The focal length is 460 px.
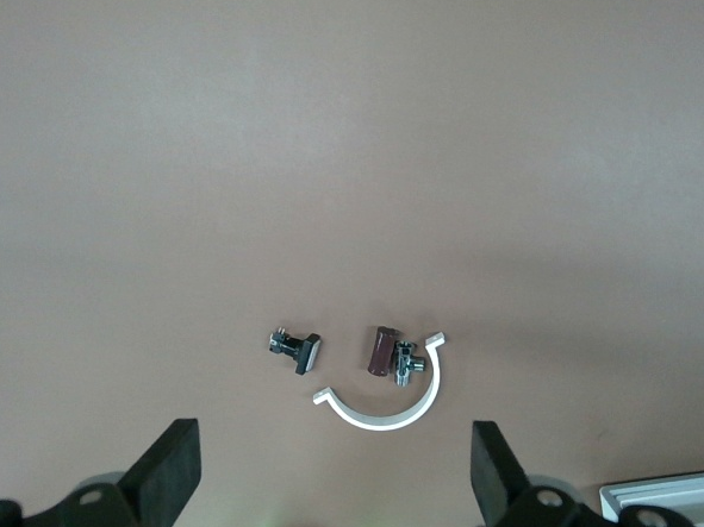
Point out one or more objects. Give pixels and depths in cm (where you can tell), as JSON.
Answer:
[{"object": "brown block", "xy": [380, 347], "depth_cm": 60.5}, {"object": "white half-ring", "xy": [380, 425]}]

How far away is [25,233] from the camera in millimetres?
643

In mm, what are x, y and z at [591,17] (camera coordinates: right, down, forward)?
(281, -290, 536)

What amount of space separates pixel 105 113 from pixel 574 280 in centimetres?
64.6

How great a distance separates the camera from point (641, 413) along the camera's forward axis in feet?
2.030

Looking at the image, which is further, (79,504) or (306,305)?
(306,305)

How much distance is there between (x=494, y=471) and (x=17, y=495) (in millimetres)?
879

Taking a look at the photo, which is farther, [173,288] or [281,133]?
[173,288]

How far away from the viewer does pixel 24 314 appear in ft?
2.184

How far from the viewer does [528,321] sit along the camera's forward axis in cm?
60.8

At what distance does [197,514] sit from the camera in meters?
0.705

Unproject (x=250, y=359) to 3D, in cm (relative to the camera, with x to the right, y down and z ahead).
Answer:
(-14.2, 13.6, 65.1)

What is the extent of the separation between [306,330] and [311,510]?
0.287 m

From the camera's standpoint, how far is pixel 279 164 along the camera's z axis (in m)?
0.598

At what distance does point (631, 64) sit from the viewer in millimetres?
541

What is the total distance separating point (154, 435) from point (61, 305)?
23.2 cm

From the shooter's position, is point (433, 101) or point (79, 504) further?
point (433, 101)

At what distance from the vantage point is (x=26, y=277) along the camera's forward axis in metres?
0.655
